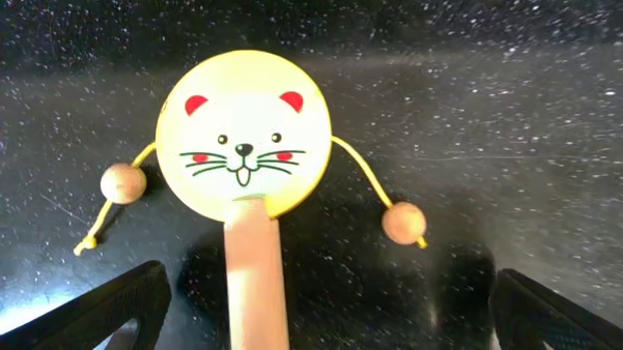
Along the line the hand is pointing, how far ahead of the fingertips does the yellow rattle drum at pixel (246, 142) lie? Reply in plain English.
The yellow rattle drum at pixel (246, 142) lies ahead of the gripper tips, along the gripper axis, by 11 mm.

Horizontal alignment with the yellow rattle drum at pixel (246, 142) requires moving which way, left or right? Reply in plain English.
The yellow rattle drum at pixel (246, 142) is positioned to the gripper's left.

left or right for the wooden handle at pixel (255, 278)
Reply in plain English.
The wooden handle at pixel (255, 278) lies to the gripper's left.

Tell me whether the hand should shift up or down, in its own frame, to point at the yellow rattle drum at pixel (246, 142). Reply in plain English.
For pointing at the yellow rattle drum at pixel (246, 142), the required vertical shift in the gripper frame is up.

